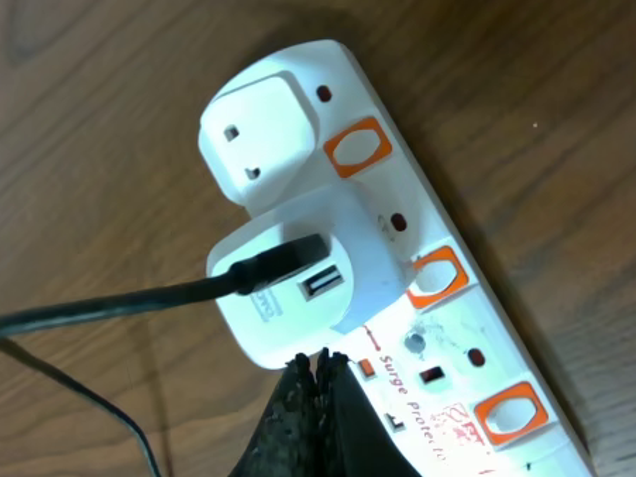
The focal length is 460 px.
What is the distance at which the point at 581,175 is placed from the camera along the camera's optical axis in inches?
6.56

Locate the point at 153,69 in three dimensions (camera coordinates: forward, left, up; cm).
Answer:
(23.2, 8.5, 8.7)

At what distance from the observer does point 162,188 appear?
240 millimetres

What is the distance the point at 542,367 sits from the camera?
0.181 m

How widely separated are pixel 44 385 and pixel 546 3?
0.351 metres

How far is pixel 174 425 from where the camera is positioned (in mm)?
261

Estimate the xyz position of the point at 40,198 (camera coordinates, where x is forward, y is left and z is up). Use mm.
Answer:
(278, 173, 25)

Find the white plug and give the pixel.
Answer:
(294, 285)

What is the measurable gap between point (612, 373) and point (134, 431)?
249mm

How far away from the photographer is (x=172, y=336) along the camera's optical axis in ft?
0.824

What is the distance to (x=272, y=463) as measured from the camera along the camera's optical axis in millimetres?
60

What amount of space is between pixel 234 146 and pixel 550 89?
12.0 centimetres

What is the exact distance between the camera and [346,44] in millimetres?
192

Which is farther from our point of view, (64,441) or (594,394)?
(64,441)

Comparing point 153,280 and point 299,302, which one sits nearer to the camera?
point 299,302

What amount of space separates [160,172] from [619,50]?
20.5 cm

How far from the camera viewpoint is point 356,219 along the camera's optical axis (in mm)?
144

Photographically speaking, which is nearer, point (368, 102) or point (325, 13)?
point (368, 102)
